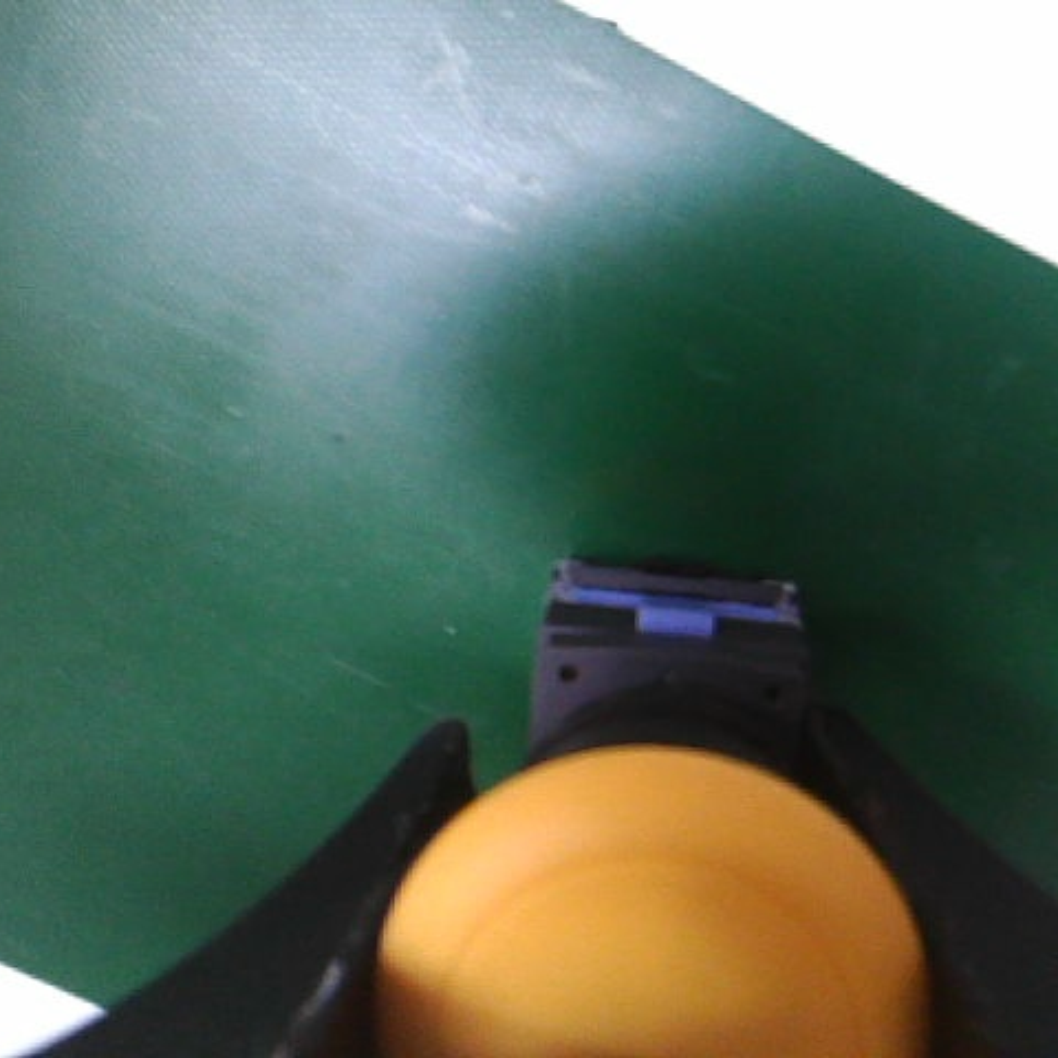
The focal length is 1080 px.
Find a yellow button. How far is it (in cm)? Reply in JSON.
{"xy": [638, 902], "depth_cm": 7.2}
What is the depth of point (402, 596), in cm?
14.5
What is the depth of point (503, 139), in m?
0.135
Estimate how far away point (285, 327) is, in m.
0.139
